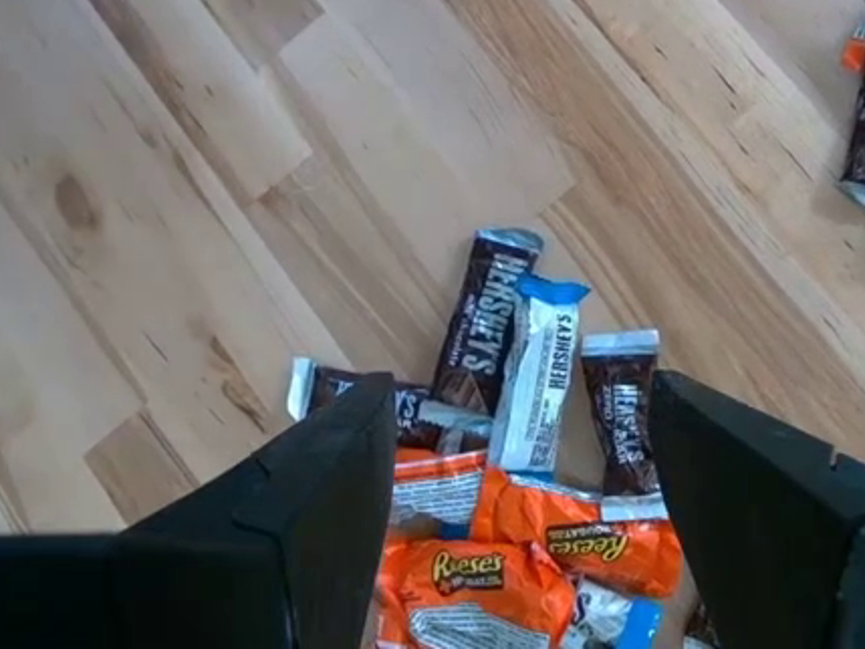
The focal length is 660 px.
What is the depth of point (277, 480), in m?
0.068
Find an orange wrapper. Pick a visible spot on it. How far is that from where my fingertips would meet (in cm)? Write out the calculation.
Where the fingertips would meet: at (533, 401), depth ≈ 10.9 cm
Orange wrapper: at (626, 551), depth ≈ 25.8 cm
Ahead = object depth − fingertip depth = 25.8 − 10.9 = 14.9 cm
Right of the fingertips ≈ 5.1 cm
Down from the fingertips ≈ 8.5 cm
Straight-line distance = √(ahead² + right² + down²) = √(14.9² + 5.1² + 8.5²) = 17.9 cm
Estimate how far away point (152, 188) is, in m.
0.312
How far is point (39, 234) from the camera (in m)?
0.319
